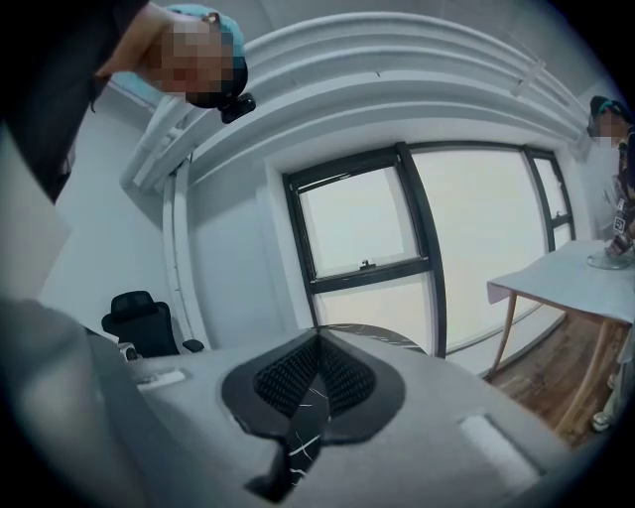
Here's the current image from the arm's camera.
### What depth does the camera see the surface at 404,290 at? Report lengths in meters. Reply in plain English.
Along the camera's viewing axis, the surface at 404,290 is 1.000 meters out.

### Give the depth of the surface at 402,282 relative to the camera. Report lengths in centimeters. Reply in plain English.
The surface at 402,282 appears at a camera distance of 100.0 centimeters.

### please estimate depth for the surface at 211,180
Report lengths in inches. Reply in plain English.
Relative to the camera, the surface at 211,180 sits at a depth of 37.9 inches.

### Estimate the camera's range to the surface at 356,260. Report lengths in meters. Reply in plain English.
The range from the camera to the surface at 356,260 is 1.095 meters.

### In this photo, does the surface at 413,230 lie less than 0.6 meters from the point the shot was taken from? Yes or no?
No

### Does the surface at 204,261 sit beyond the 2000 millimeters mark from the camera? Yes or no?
No

